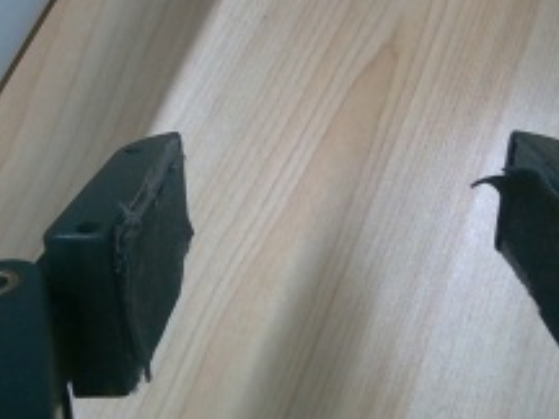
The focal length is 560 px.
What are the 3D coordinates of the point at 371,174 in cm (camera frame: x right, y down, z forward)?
(2.6, -1.0, 16.0)

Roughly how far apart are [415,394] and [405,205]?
0.050 meters

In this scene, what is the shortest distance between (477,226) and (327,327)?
5.1 centimetres

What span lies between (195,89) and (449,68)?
0.077 m

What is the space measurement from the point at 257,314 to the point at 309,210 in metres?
0.031

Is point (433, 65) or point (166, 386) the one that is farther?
point (433, 65)

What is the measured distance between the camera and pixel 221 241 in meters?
0.155

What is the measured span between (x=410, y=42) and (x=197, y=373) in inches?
4.48

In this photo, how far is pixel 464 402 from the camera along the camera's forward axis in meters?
0.147

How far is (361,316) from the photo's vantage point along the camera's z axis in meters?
0.151

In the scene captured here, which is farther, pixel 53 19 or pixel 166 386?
pixel 53 19

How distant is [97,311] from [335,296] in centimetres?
8.8

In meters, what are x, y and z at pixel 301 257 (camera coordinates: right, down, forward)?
(0.006, 0.013, 0.155)

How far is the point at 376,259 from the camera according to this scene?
0.155 m

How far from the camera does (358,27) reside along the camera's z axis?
0.558 feet

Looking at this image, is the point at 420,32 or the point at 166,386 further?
the point at 420,32

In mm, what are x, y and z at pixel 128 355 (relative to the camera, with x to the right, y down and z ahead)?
(-20, 20, 78)

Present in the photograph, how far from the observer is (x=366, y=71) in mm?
167

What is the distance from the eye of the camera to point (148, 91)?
16.5 centimetres

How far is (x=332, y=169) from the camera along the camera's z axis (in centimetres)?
16.0

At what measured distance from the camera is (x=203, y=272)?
15.3 centimetres
